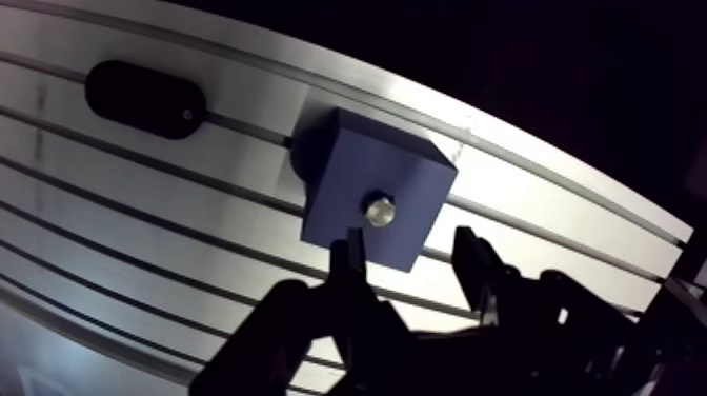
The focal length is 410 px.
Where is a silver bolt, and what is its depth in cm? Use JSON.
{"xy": [381, 208], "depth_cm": 23.1}
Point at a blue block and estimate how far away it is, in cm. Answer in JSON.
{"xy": [359, 158], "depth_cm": 22.7}
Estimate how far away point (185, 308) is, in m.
0.352
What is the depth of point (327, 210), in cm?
23.8
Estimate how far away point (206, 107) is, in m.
0.282
